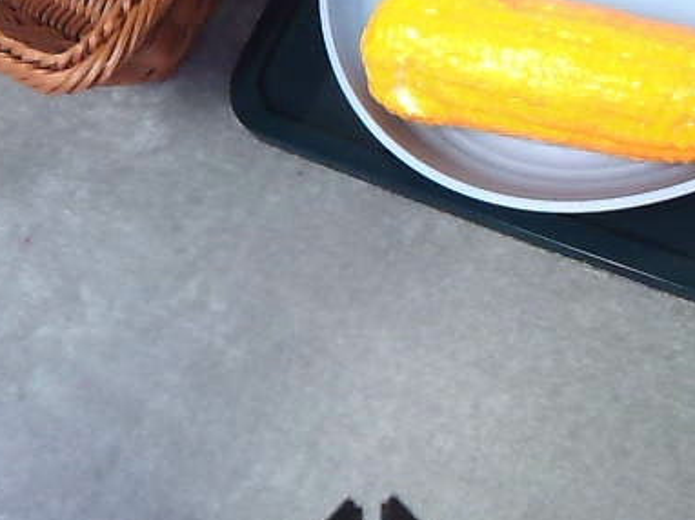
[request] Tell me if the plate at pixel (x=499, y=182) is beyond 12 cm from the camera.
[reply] yes
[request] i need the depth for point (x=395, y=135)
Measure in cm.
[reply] 28.8 cm
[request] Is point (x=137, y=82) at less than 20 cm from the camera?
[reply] no
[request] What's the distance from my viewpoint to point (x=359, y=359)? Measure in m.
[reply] 0.291 m
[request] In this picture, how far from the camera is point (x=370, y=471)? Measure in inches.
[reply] 10.8 in
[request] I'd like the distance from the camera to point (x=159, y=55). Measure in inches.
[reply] 13.5 in
